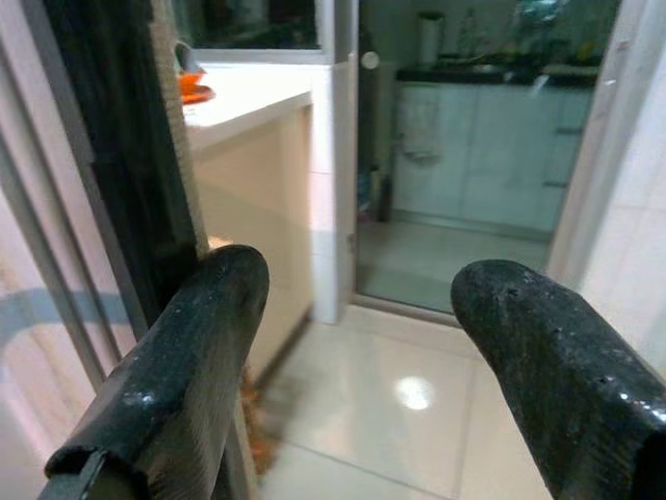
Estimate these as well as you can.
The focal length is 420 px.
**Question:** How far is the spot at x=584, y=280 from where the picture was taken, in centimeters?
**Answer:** 95.7 centimeters

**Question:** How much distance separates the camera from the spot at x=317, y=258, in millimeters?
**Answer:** 1189 millimeters

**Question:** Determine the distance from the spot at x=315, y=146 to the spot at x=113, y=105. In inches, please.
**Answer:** 38.7 inches

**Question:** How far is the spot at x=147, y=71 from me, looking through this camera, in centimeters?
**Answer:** 7.7 centimeters

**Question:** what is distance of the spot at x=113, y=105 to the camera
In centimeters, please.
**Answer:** 7.5 centimeters

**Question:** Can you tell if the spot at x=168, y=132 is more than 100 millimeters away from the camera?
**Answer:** No

